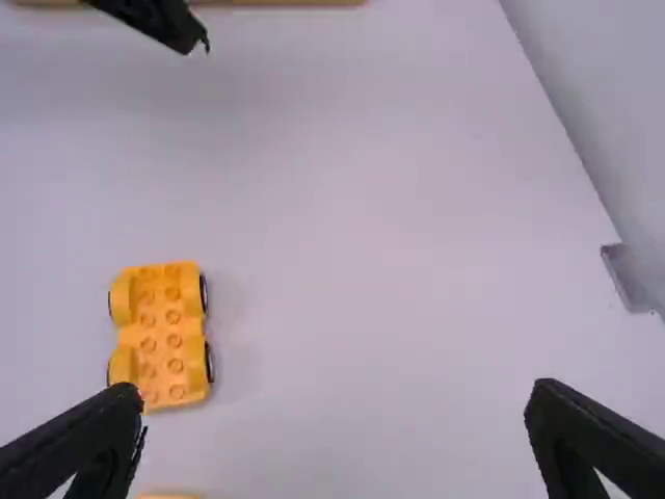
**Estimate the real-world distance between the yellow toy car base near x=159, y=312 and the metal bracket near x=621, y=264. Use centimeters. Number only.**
39.8

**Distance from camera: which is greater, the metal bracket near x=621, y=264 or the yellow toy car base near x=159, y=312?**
metal bracket

